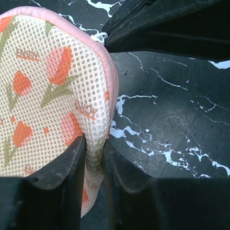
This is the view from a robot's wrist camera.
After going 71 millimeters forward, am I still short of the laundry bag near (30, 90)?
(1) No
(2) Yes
(1) No
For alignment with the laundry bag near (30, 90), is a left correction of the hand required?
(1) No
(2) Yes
(2) Yes
